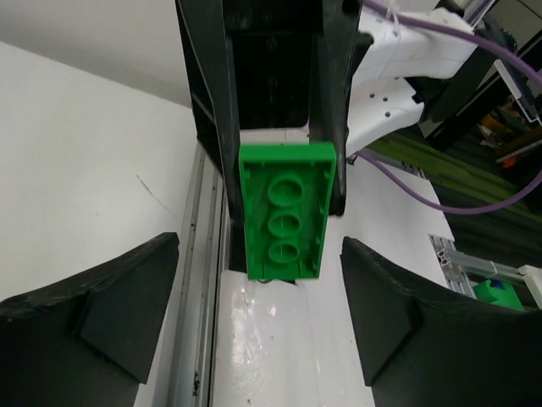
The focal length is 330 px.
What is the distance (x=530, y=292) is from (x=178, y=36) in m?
0.988

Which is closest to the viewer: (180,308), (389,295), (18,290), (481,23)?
(389,295)

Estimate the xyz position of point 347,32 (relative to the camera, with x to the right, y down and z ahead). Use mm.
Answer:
(30, -68, 129)

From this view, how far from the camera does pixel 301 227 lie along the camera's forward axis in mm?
127

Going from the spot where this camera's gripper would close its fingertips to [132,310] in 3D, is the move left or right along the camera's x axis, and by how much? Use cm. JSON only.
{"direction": "left", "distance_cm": 3.7}

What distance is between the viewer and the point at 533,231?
311.5cm

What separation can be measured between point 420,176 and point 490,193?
110.10 inches

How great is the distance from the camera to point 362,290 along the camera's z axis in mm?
113

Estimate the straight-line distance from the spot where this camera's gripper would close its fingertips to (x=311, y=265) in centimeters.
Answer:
2.6

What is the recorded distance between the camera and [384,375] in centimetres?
9.2

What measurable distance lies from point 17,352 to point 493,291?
2.961ft

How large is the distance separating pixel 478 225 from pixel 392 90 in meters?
2.747

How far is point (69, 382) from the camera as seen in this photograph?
7.3 cm

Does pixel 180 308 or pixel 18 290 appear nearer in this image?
pixel 18 290

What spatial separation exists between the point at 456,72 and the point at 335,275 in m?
0.363

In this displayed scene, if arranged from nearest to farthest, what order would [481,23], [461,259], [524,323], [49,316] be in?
1. [524,323]
2. [49,316]
3. [481,23]
4. [461,259]

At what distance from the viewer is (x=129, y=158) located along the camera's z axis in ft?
1.782

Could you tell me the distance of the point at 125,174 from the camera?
522 mm

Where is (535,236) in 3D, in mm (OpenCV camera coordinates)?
(2464, 283, 3061)

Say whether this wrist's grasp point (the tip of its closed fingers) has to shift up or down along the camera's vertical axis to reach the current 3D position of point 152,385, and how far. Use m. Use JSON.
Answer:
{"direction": "down", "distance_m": 0.186}

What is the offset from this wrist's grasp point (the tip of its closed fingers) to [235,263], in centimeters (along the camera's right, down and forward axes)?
(-4.9, 6.9, 35.5)

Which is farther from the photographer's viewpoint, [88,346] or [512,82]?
[512,82]

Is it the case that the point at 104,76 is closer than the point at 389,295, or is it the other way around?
the point at 389,295

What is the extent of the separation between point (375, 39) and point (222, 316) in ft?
1.223

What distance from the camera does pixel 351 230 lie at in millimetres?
683

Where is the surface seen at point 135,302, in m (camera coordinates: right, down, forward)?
(-0.043, 0.030, 0.105)

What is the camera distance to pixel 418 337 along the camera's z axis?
71 mm
